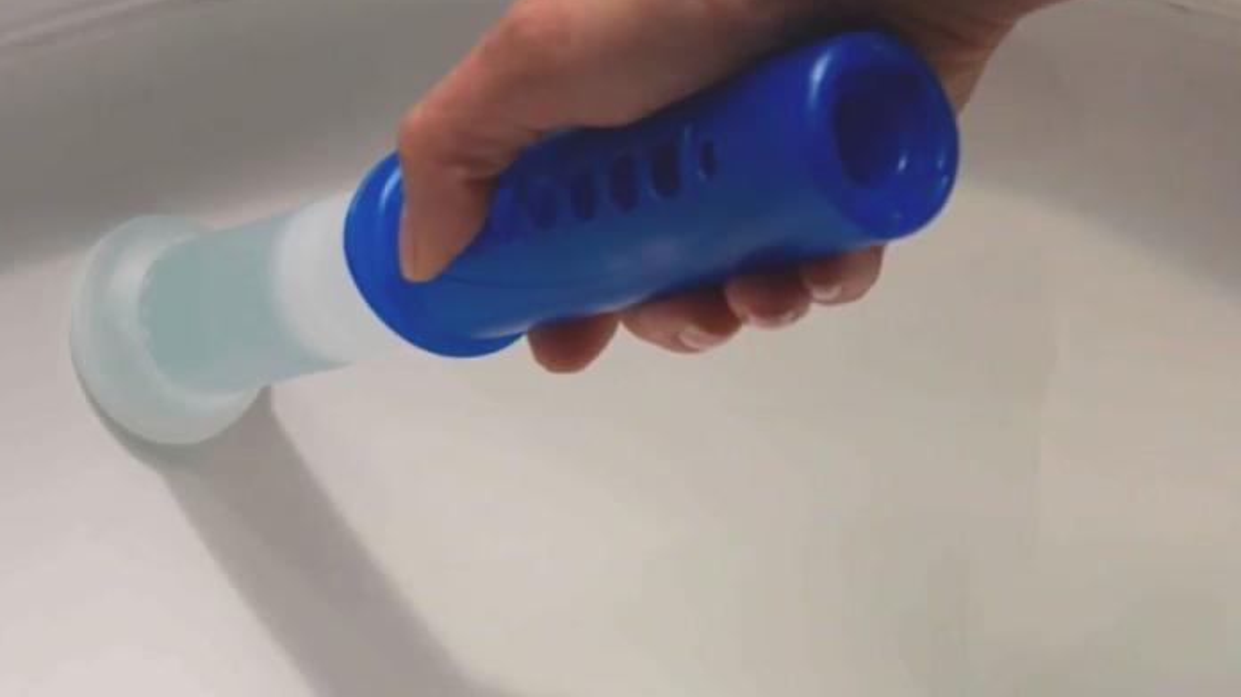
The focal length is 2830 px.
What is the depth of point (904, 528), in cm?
69.4
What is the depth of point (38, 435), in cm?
64.7
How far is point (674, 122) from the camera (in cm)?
49.0
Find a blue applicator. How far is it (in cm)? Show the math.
Pixel: (535, 237)
Opposite edges: (79, 359), (949, 116)
Span in the image = √((949 - 79)² + (359 - 116)²) = 903 px
Actual span ≈ 16.5 cm
Depth = focal length · actual span / span in the image = 2830 · 16.5 / 903 = 51.7 cm
